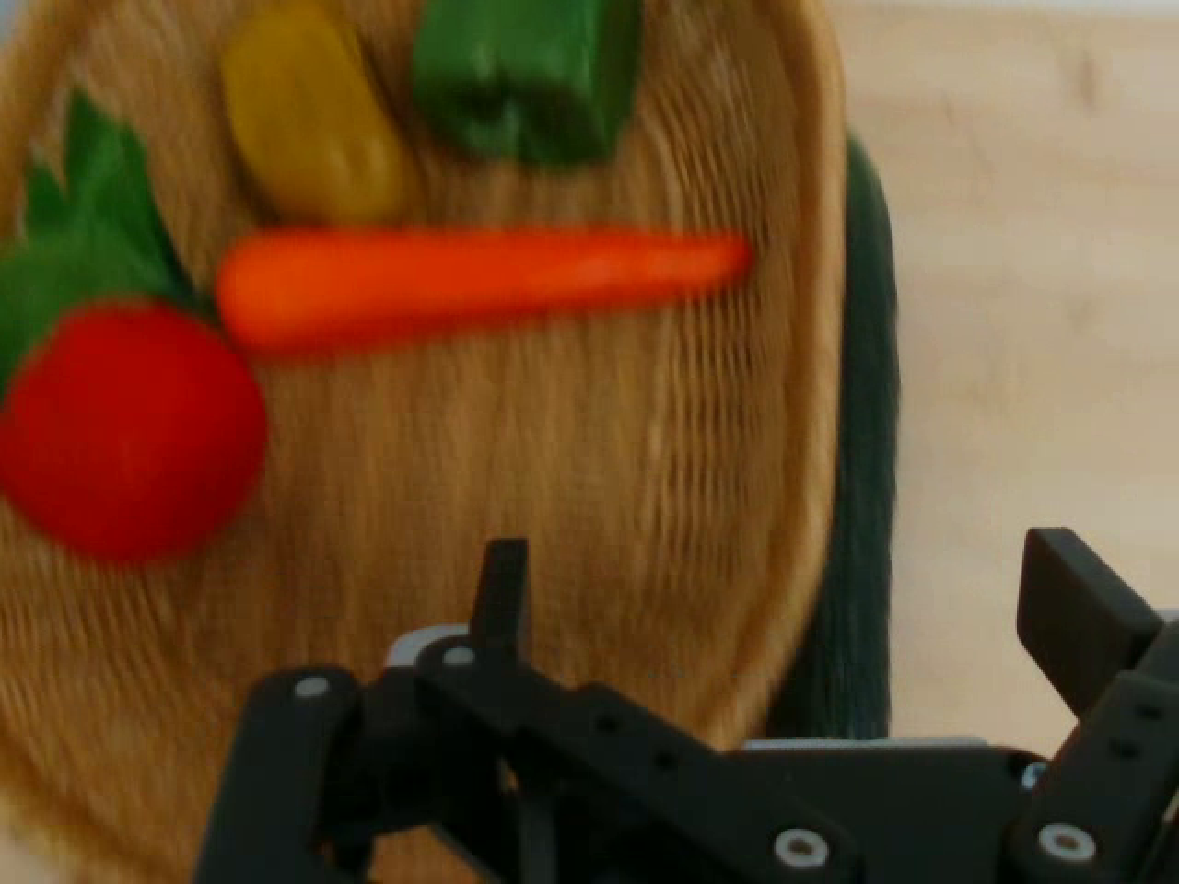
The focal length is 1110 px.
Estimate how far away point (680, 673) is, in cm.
33.9
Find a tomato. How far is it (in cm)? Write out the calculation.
Pixel: (129, 433)
Edge pixels: (61, 544), (207, 324)
Apparent span = sqrt((207 - 61)^2 + (544 - 324)^2) = 264 px
Physical span ≈ 8.1 cm
Distance = focal length * physical span / apparent span = 1110 * 8.1 / 264 = 34.1 cm
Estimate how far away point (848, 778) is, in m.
0.114
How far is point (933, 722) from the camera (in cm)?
34.6
